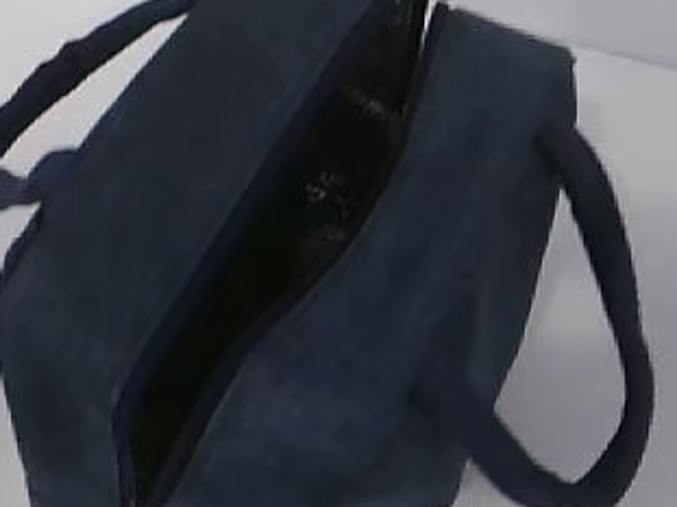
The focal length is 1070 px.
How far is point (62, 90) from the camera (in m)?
0.45
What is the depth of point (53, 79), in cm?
43.4
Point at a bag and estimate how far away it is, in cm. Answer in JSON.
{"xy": [183, 297], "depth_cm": 32.8}
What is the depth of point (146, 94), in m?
0.37
